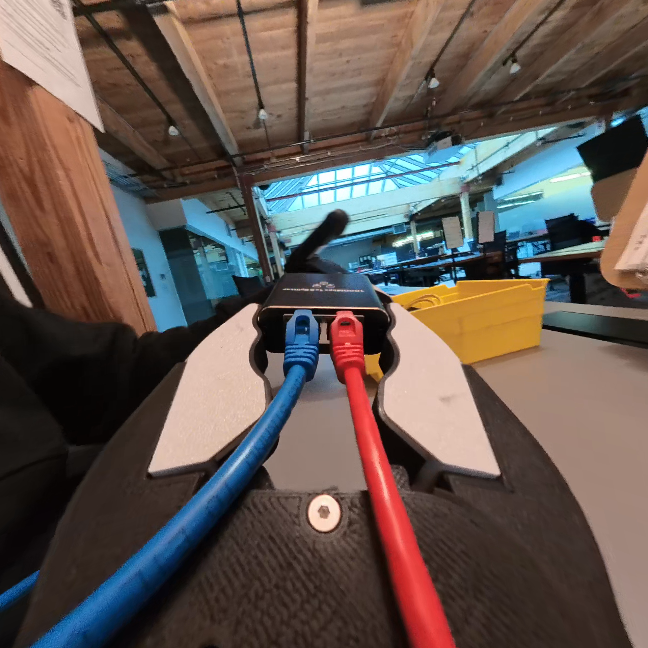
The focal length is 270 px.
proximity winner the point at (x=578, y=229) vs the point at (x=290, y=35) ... The point at (x=290, y=35)
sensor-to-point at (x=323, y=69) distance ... 3.47 meters
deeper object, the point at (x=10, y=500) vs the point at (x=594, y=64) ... The point at (x=594, y=64)
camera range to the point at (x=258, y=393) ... 0.08 meters
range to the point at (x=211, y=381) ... 0.08 meters
